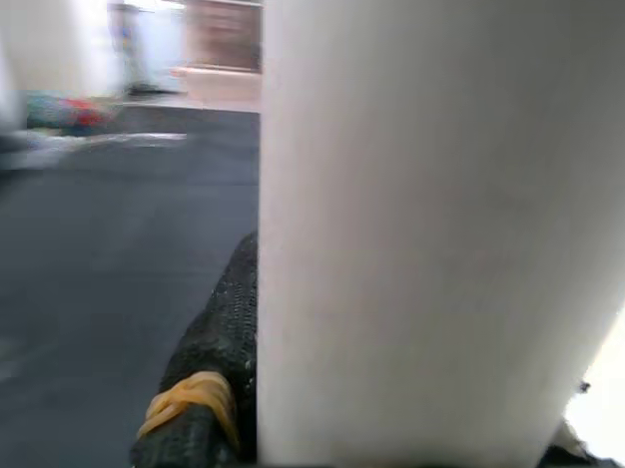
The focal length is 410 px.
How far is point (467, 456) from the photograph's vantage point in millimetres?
71

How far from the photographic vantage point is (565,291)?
0.188 feet

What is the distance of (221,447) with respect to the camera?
0.07 meters

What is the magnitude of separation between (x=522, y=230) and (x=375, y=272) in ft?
0.07

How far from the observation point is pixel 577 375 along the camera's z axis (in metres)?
0.07

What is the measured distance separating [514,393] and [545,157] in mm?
39

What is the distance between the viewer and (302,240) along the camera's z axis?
2.39 inches

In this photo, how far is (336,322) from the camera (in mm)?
62

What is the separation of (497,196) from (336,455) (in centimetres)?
5.0

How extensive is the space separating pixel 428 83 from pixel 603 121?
2.2 cm

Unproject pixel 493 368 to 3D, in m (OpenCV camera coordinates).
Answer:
(0.028, 0.021, 0.063)

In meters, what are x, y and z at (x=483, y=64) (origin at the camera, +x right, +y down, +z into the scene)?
(0.020, -0.020, 0.046)

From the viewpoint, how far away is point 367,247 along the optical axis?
0.186ft

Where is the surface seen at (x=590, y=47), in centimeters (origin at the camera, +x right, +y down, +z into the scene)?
(3.1, -2.1, 4.5)

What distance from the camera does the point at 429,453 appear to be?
0.07 metres

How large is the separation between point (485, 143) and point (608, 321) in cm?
3.7

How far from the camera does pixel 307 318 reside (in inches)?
2.52
